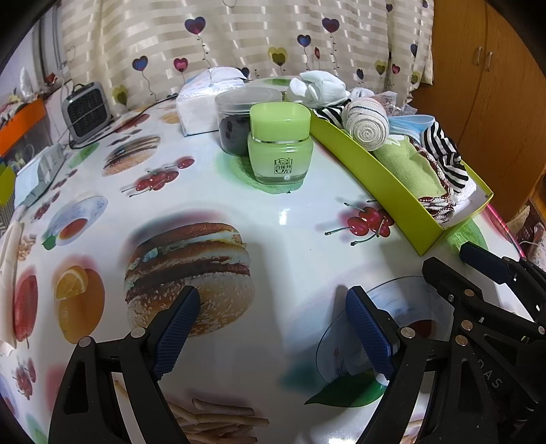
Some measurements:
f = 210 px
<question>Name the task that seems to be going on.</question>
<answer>Tidying items on a table</answer>
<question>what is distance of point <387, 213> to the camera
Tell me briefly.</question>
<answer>159 mm or so.</answer>
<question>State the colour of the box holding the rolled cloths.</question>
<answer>The box is lime green.</answer>
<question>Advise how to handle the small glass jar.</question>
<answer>Grip the jar gently around its sides and keep it upright.</answer>
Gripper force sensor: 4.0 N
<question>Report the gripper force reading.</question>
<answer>The gripper force reading is 4.0 N.</answer>
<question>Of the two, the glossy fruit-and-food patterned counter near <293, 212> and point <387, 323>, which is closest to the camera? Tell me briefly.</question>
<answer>Closer: point <387, 323></answer>
